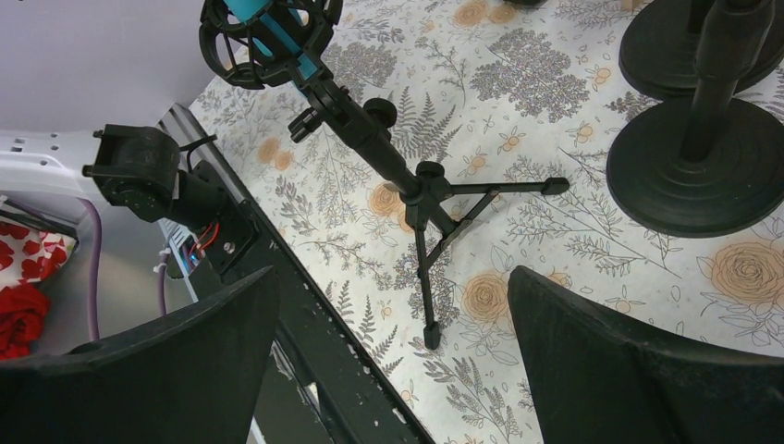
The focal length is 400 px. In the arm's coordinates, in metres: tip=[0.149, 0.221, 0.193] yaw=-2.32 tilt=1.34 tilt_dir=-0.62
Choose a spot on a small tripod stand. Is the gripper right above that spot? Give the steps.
Small tripod stand: pixel (361, 125)
Where the gripper would land: (514, 344)
Error right in the image ≈ -0.028 m
Error up in the image ≈ 0.092 m
Image right, in the arm's axes = (cos(yaw), sin(yaw)) = (cos(-2.32), sin(-2.32)) = (-0.681, -0.732)
Image up, in the arm's axes = (-sin(yaw), cos(yaw)) = (0.732, -0.681)
Move = error right * image right + error up * image up = -0.028 * (-0.681, -0.732) + 0.092 * (0.732, -0.681) = (0.086, -0.042) m
Target = tip + move = (0.149, 0.221) + (0.086, -0.042) = (0.235, 0.179) m
Distance to move = sqrt(0.086^2 + (-0.042)^2) = 0.096 m
Lined up (within 0.02 m)? 0.096 >= 0.02, so no
